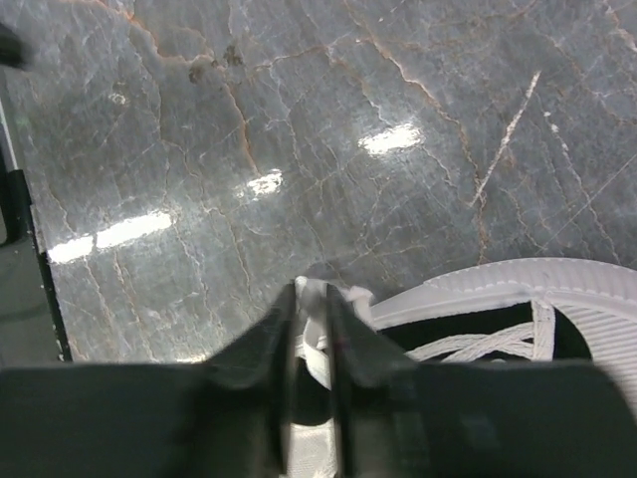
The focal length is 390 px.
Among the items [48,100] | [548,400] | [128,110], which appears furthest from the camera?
[48,100]

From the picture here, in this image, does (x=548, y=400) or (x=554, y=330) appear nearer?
(x=548, y=400)

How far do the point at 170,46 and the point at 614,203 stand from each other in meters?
0.254

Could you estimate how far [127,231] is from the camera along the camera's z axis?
0.260 m

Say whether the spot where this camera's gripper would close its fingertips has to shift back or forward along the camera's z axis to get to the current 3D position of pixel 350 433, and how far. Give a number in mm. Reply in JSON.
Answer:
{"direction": "back", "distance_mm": 92}

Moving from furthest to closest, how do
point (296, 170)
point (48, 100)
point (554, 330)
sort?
point (48, 100)
point (296, 170)
point (554, 330)

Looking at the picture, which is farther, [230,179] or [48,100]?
[48,100]

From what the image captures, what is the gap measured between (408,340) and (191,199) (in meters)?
0.155

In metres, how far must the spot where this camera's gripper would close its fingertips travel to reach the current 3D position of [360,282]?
0.066

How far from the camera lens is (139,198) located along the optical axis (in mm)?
254

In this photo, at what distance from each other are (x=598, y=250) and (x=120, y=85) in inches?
11.31

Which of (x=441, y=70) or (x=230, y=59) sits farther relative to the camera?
(x=230, y=59)

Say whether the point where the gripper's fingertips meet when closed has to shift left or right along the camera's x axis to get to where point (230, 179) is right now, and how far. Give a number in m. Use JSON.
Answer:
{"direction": "left", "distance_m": 0.049}

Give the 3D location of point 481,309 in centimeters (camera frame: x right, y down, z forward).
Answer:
(6.7, 2.8, 15.8)

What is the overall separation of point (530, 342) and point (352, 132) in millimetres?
128

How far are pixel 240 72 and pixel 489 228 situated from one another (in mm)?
161

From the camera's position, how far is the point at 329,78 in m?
0.207

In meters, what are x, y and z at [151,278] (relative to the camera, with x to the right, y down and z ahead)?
(-0.109, 0.025, 0.256)

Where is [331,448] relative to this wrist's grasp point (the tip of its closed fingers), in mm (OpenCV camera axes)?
(8, 61, 3)

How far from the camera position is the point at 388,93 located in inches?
7.80

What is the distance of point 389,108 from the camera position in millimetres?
198

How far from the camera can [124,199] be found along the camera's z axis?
25.8cm

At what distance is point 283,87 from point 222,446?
203 mm

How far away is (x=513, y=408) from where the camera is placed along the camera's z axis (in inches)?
1.25

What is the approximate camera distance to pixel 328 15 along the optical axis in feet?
0.672

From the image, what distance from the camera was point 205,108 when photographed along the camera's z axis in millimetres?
233

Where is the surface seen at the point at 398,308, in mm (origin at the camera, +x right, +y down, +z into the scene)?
(37, 31, 176)
